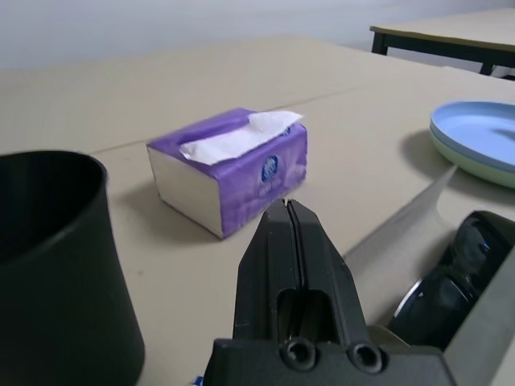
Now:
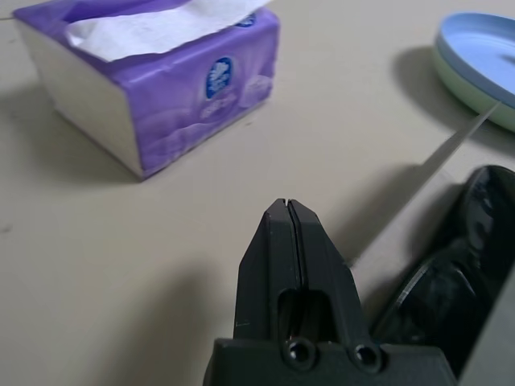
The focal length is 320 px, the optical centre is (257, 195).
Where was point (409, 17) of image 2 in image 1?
[411, 109]
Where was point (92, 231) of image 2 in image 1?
[193, 273]
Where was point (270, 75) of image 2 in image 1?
[304, 164]
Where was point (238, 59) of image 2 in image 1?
[281, 156]
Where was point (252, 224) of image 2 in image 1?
hidden
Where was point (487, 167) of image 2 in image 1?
[473, 212]
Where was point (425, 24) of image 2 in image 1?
[425, 113]
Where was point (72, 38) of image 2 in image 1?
[184, 154]
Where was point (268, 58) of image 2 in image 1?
[301, 152]
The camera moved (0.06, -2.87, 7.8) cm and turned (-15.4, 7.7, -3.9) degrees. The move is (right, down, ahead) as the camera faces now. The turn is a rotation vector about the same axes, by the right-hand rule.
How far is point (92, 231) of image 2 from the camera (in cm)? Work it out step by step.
Same point in image 1: (193, 273)
Lens distortion: small
With the camera's turn undone = (193, 273) rotated by (15.4, -7.7, 3.9) degrees = (147, 181)
Shift in x = 147 - 92 = 55 px
Pixels from centre = 147 - 257 = -110 px
Depth = (focal length * move right - pixels from centre * move ahead) / shift = (320 * 0.06 - (-110) * 7.8) / 55 = (19.2 - (-858)) / 55 = 877.2 / 55 = 15.9 cm
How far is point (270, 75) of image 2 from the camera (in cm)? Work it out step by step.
Same point in image 1: (304, 164)
Lens distortion: small
With the camera's turn undone = (304, 164) rotated by (15.4, -7.7, 3.9) degrees = (267, 75)
Shift in x = 267 - 270 = -3 px, too small to triangulate
Depth by eye: about 22.6 cm
